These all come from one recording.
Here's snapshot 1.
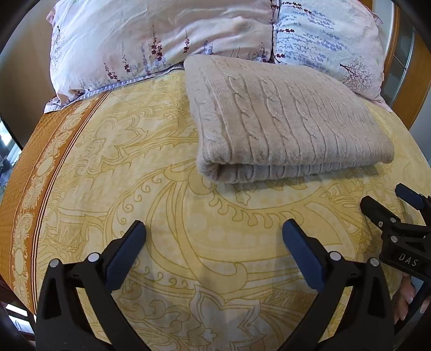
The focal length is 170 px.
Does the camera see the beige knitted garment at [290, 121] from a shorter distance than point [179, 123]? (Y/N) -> Y
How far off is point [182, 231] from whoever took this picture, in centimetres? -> About 11.1 cm.
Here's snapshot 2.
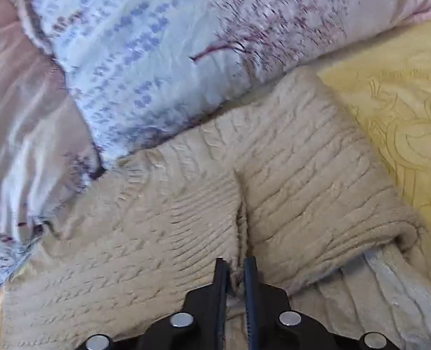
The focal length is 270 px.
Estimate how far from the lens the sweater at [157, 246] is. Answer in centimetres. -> Its depth is about 17.0 cm.
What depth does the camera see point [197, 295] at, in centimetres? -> The depth is 9.1 cm.
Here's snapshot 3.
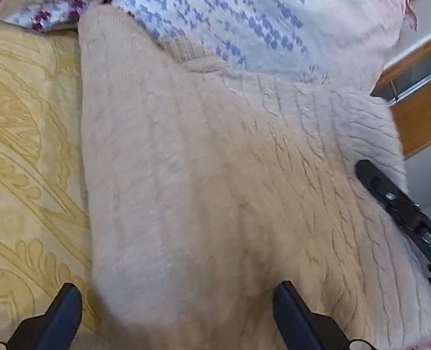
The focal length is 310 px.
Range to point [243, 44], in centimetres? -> I'd say 26.4 cm.
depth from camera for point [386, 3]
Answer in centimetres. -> Maybe 33.7 cm.
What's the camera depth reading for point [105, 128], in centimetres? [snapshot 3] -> 14.6 cm or so.
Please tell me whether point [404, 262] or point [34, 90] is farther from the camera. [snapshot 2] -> Looks like point [34, 90].
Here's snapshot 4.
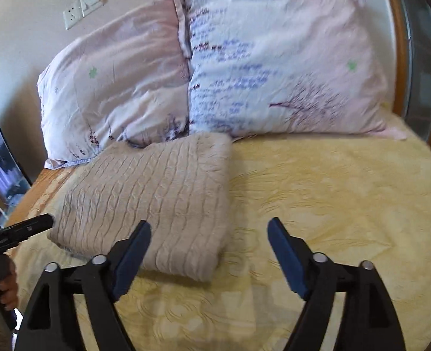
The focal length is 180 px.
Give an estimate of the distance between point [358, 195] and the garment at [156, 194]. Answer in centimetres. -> Just about 24.2 cm.
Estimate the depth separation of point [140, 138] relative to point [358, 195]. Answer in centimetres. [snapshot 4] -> 17.1 cm, approximately.
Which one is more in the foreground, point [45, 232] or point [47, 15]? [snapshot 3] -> It looks like point [45, 232] is nearer.
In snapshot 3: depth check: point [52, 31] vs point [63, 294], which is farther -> Point [52, 31] is more distant.
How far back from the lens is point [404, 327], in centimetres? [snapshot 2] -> Close to 7.8 cm.
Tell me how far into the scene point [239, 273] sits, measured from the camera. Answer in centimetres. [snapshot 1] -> 9.4 cm from the camera.
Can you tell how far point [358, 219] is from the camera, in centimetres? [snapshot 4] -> About 15.7 cm from the camera.
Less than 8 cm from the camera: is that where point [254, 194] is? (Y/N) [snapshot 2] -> N
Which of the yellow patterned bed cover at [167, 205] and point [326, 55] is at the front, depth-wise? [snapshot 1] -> Should be the yellow patterned bed cover at [167, 205].
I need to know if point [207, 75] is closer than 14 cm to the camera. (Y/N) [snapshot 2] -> N
